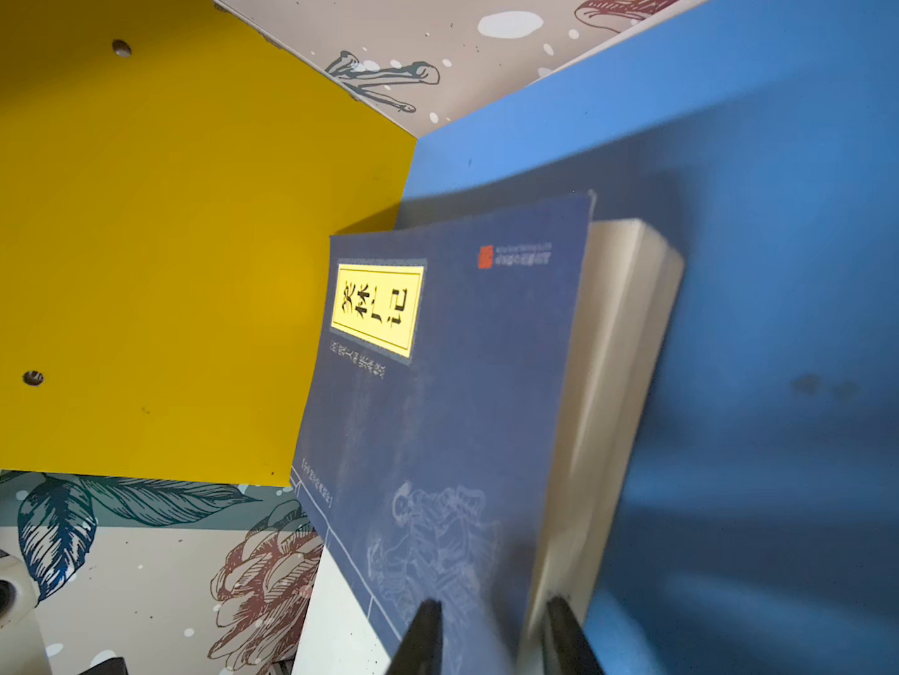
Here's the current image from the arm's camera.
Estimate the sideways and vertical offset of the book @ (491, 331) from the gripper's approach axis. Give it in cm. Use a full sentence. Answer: In the gripper's own frame, pointing the fingers straight at the book @ (491, 331) calls for a shift of 0.1 cm right and 4.7 cm up.
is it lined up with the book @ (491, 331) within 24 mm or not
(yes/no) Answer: No.
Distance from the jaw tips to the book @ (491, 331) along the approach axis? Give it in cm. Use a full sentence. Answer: Ignoring sideways offset, the book @ (491, 331) is ahead of the fingertips along the approach axis by 4.2 cm.
